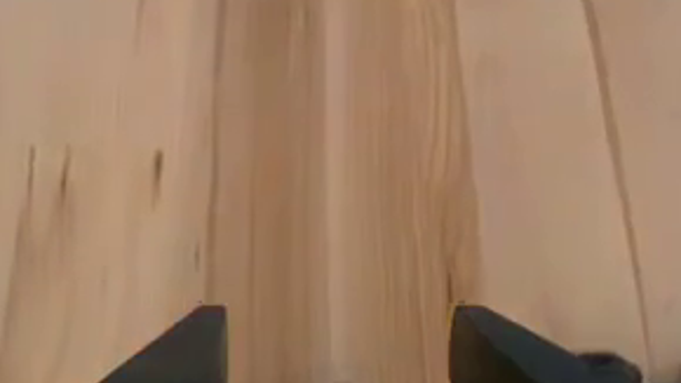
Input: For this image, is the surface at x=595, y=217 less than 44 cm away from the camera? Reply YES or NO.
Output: YES
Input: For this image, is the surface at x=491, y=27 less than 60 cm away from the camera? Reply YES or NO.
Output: YES
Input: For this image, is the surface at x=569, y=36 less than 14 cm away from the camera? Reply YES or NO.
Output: NO
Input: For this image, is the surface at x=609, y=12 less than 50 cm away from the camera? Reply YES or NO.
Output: YES
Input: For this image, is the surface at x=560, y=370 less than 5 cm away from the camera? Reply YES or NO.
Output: NO
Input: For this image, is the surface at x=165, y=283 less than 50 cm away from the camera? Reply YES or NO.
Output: YES
